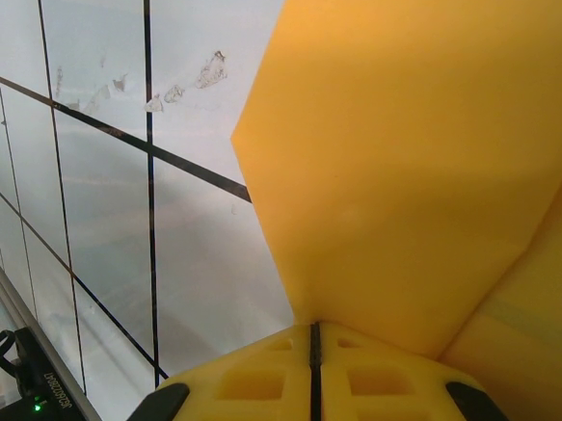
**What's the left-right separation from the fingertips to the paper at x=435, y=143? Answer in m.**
right: 0.020 m

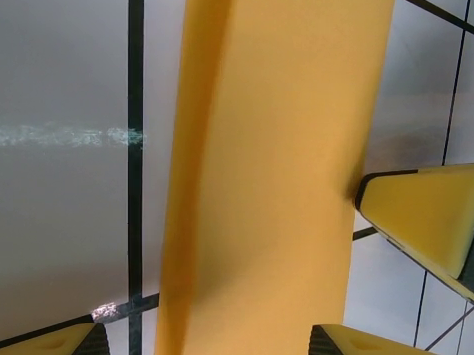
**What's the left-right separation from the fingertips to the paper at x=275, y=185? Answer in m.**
right: 0.021 m

